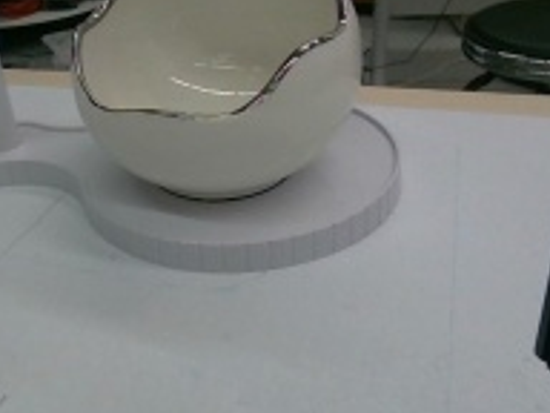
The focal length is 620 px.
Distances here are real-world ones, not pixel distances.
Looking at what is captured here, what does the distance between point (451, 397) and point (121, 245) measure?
0.511ft

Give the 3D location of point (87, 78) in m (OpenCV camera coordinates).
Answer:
(-0.089, -0.061, 0.287)

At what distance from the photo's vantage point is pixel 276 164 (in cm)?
27.4

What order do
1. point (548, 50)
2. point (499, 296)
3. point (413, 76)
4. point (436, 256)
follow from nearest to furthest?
point (499, 296) < point (436, 256) < point (548, 50) < point (413, 76)

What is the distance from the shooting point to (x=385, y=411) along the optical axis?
0.699 ft

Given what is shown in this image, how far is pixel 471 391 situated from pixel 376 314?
4.7cm

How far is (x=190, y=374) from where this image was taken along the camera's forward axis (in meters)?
0.225

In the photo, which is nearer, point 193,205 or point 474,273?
point 474,273

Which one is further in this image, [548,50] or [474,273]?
[548,50]

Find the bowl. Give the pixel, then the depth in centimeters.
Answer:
(222, 76), 34.5 centimeters

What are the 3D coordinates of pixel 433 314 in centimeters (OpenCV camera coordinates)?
(6.1, 4.2, 25.4)

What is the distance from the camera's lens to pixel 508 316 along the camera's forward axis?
25.2 centimetres

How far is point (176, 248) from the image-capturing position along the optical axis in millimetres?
276

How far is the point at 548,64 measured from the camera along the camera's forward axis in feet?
3.651

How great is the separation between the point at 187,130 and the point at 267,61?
104 millimetres

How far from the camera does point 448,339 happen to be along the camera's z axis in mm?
242

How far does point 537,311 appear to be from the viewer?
0.832 ft

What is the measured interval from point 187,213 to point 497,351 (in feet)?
0.466
